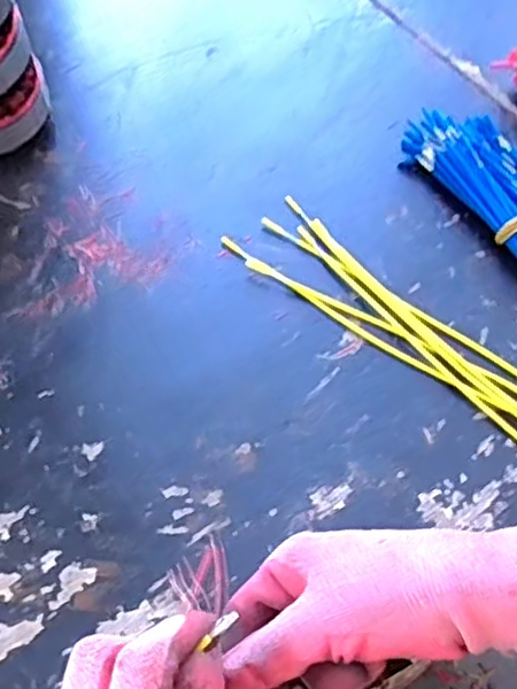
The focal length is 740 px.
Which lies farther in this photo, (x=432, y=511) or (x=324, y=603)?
(x=432, y=511)

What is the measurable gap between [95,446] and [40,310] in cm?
9.7

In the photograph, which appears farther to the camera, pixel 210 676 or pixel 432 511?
pixel 432 511

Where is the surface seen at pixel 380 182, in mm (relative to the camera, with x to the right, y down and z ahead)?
(78, -98, 503)

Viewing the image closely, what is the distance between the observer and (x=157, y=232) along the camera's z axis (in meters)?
0.478

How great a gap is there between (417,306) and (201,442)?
0.495 feet

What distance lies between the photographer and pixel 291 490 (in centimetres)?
38.1

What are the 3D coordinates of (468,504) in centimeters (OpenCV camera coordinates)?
(10.9, 8.4, 37.5)

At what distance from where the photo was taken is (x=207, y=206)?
48.8 centimetres

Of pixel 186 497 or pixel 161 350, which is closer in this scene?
pixel 186 497

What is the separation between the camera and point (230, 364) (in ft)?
1.401

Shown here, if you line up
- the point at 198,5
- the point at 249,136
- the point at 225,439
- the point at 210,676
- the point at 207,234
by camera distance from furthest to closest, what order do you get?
the point at 198,5 → the point at 249,136 → the point at 207,234 → the point at 225,439 → the point at 210,676

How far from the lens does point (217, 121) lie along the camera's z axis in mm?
530

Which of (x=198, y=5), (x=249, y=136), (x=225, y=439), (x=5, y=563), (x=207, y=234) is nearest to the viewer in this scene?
(x=5, y=563)

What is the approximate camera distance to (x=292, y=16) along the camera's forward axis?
58.1 centimetres

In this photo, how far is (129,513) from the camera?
0.374m

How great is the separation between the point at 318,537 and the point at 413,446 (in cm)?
11.4

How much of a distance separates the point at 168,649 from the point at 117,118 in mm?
384

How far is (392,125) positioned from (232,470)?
10.55 inches

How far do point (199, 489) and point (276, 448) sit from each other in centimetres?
4.7

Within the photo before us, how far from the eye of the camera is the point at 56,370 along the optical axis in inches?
16.72

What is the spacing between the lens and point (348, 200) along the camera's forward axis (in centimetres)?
49.1

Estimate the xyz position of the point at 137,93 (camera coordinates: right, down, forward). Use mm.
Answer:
(-81, -161, 545)
